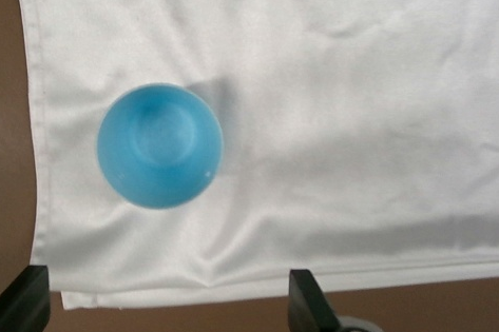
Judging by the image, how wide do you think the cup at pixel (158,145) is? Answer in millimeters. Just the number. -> 75
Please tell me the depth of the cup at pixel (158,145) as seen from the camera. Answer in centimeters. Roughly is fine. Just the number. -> 24
